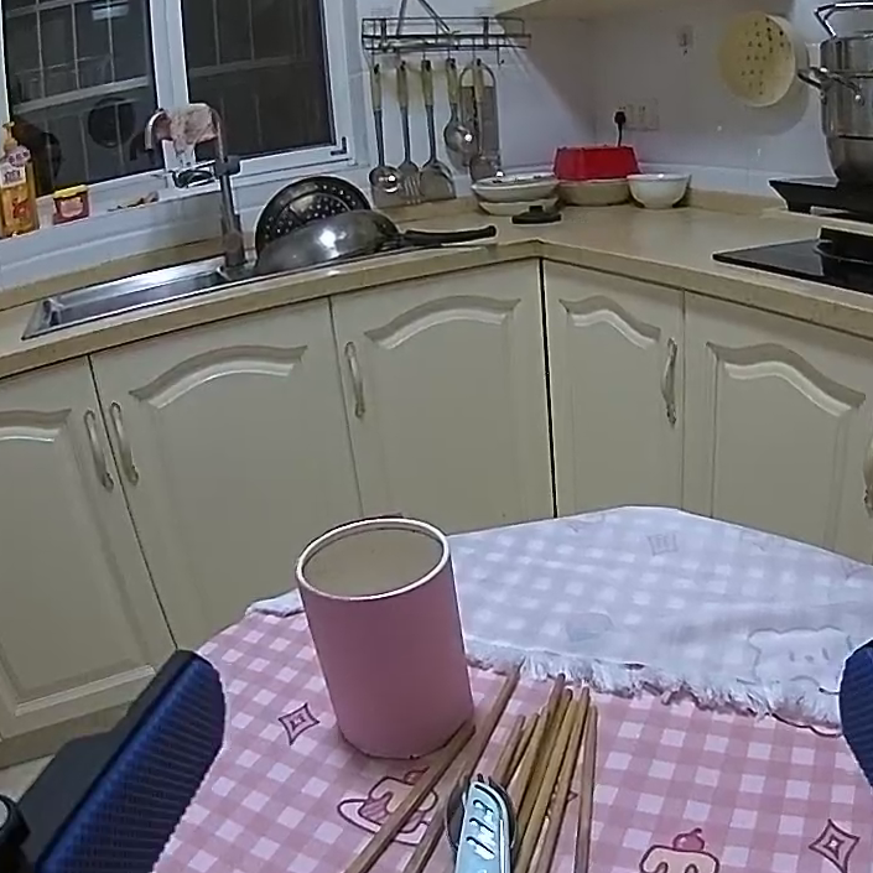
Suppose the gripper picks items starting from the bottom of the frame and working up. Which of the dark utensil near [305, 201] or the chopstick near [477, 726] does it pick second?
the dark utensil
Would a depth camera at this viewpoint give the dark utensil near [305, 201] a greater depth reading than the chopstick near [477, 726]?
yes
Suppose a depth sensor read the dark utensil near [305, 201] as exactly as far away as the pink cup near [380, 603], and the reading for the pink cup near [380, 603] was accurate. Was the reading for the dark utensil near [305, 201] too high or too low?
too low
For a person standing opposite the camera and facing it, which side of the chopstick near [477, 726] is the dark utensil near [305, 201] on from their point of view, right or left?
right
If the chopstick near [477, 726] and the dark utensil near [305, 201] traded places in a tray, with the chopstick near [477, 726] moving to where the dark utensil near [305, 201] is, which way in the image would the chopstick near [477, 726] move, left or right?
left
